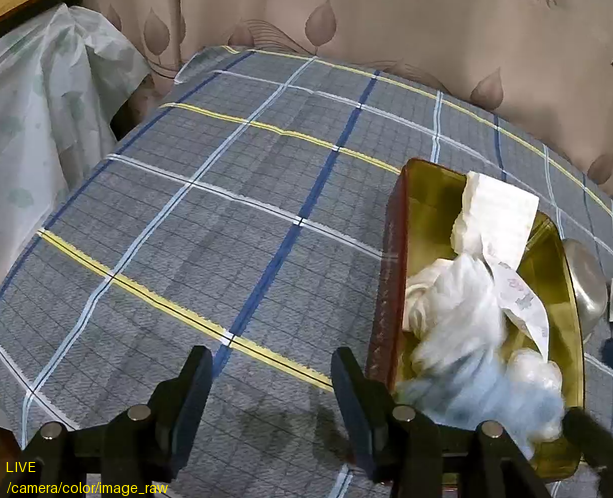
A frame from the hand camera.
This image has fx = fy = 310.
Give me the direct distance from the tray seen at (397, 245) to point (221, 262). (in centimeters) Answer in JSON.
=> {"estimate_cm": 12.5}
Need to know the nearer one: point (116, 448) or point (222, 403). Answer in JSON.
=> {"estimate": "point (116, 448)"}
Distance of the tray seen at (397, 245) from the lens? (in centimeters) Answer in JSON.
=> {"estimate_cm": 20.2}
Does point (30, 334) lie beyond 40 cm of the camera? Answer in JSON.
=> {"estimate": false}
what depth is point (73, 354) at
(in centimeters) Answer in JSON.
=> {"estimate_cm": 15.8}
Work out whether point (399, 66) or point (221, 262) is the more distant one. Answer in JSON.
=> {"estimate": "point (399, 66)"}
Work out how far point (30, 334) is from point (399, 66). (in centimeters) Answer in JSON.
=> {"estimate_cm": 57.7}
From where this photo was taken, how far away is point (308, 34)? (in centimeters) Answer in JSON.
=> {"estimate_cm": 43.3}
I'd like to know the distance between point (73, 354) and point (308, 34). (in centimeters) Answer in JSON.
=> {"estimate_cm": 54.5}
